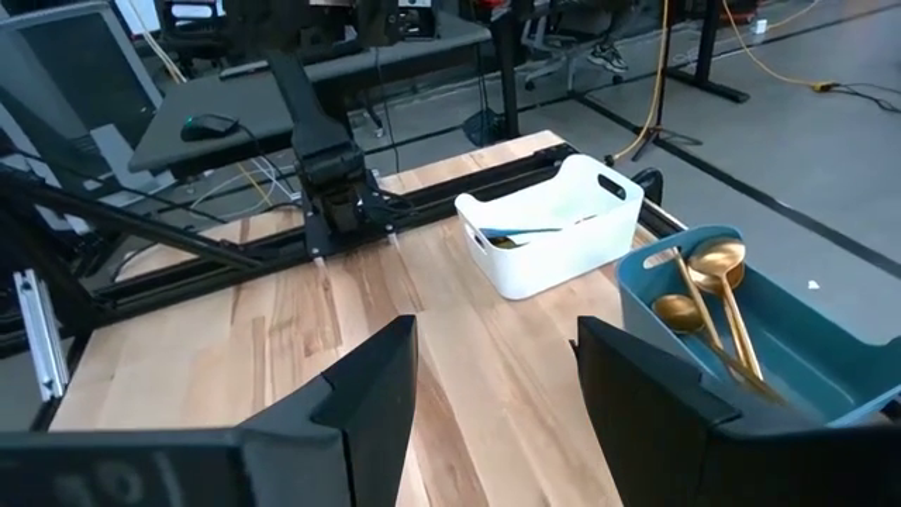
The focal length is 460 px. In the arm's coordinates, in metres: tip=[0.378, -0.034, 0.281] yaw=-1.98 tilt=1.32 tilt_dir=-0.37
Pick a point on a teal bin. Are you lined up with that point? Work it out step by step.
Teal bin: at (834, 373)
Going straight down, the gripper lands: below the image
Gap right in the image ≈ 0.264 m
Gap up in the image ≈ 0.175 m
Image right, in the arm's axes = (cos(yaw), sin(yaw)) = (cos(-1.98), sin(-1.98)) = (-0.398, -0.917)
Image up, in the arm's axes = (-sin(yaw), cos(yaw)) = (0.917, -0.398)
Move = gap right × image right + gap up × image up = 0.264 × (-0.398, -0.917) + 0.175 × (0.917, -0.398) = (0.055, -0.312) m
New position = tip + move = (0.378, -0.034) + (0.055, -0.312) = (0.433, -0.346) m
Distance to move = √(0.055² + (-0.312)²) = 0.317 m
Lined up (within 0.02 m)? 0.317 ≥ 0.02, so no
